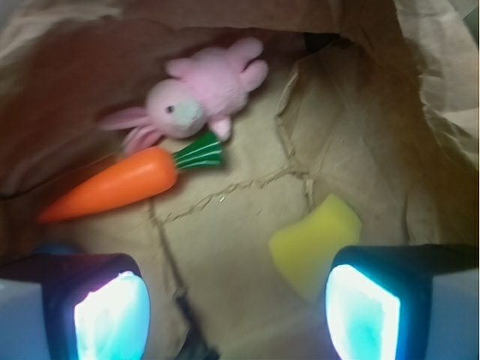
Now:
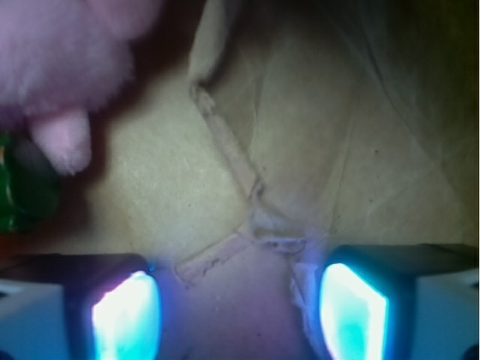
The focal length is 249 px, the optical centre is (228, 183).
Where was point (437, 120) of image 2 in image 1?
[372, 130]
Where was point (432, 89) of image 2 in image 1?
[372, 116]
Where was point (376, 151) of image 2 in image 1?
[343, 141]
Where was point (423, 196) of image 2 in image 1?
[360, 161]
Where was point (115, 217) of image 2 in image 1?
[235, 159]
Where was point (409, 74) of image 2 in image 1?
[363, 109]
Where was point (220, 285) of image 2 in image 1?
[274, 187]
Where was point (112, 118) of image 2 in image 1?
[234, 118]
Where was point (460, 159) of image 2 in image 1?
[380, 147]
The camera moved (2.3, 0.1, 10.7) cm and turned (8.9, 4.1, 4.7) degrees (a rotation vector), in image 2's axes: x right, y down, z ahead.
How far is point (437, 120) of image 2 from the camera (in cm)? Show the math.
In image 1: (372, 130)
Lens distortion: too large to triangulate
Depth ≈ 6.6 cm
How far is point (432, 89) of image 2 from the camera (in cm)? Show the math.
In image 1: (372, 116)
Lens distortion: too large to triangulate
Depth ≈ 6.6 cm
